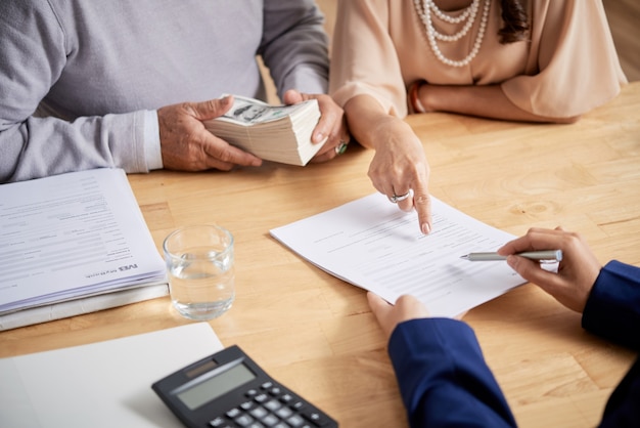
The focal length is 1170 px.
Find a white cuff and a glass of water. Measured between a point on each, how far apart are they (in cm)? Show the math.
White cuff: at (152, 140), depth ≈ 173.0 cm
Glass of water: at (200, 270), depth ≈ 143.7 cm
Gap across the image ≈ 20.4 cm
Depth gap = 173.0 - 143.7 = 29.3 cm
Distance = √(gap across the image² + depth gap²) = √(20.4² + 29.3²) = 35.7 cm
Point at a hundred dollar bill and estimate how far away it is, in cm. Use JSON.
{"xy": [256, 112], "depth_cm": 175.1}
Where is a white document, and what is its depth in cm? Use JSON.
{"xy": [404, 253], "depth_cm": 152.2}
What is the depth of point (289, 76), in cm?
201.0
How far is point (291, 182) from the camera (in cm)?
172.3
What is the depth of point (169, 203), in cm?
166.4
